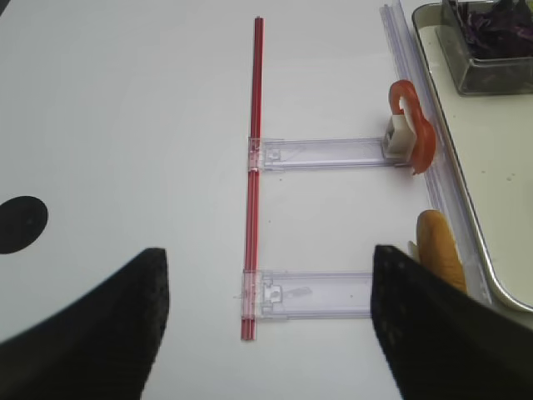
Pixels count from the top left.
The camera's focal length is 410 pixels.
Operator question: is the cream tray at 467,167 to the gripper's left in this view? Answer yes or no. No
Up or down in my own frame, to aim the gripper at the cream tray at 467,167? Down
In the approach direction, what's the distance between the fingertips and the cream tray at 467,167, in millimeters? Roughly 251 mm
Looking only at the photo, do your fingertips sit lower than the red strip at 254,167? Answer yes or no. Yes
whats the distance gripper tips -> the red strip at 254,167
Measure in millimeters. Roughly 270 mm
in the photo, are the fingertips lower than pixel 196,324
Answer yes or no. No
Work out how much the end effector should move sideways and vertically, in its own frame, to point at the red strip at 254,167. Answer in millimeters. Left: 11 mm and down: 60 mm
